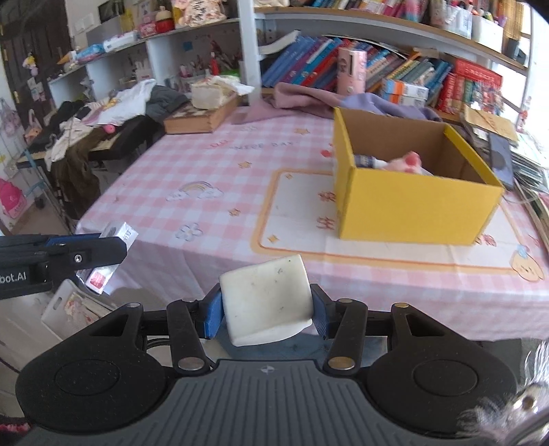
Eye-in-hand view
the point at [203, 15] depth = 568 millimeters.
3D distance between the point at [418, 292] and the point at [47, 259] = 382 millimeters.
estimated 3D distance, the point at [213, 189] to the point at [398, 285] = 345 millimeters.
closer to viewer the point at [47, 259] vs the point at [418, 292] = The point at [47, 259].
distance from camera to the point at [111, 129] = 699 millimeters.
